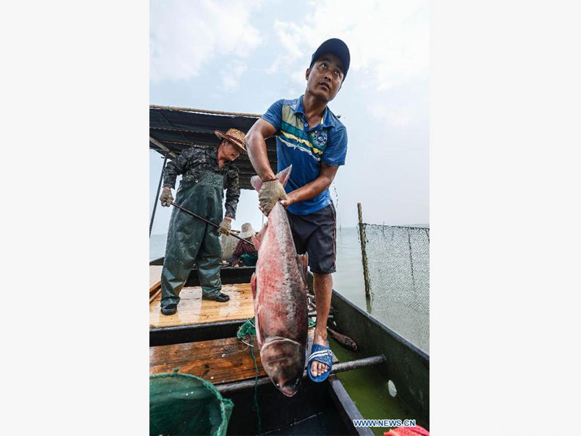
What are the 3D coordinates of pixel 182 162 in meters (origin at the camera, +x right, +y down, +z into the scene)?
(-1.86, -0.94, 4.02)

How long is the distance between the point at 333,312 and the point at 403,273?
6.55 m

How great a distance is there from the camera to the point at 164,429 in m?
1.68

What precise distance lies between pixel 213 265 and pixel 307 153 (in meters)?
2.86

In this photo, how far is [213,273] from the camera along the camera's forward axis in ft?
13.7

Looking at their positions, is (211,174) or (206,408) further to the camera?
(211,174)

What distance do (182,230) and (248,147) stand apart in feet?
7.65

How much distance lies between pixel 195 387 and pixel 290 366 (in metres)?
0.69

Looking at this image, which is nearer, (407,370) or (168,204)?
(407,370)

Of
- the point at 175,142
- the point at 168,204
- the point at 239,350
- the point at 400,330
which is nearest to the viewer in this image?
the point at 239,350

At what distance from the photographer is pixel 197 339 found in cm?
287

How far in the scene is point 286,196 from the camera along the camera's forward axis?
1.97 m

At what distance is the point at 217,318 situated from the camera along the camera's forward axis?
131 inches

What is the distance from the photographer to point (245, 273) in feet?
19.9

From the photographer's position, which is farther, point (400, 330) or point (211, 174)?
point (400, 330)

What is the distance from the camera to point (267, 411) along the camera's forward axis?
2063 millimetres

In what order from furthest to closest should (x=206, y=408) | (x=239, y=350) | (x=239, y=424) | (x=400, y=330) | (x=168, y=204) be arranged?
(x=400, y=330) > (x=168, y=204) > (x=239, y=350) > (x=239, y=424) > (x=206, y=408)

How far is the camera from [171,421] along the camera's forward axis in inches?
66.0

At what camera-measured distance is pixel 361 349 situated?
3206mm

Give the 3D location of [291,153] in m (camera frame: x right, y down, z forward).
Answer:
(0.01, -0.65, 2.35)

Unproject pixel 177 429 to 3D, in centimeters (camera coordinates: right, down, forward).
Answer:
(-82, 152, 169)

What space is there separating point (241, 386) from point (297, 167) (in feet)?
6.55

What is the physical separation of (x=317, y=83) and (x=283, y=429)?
3.13 metres
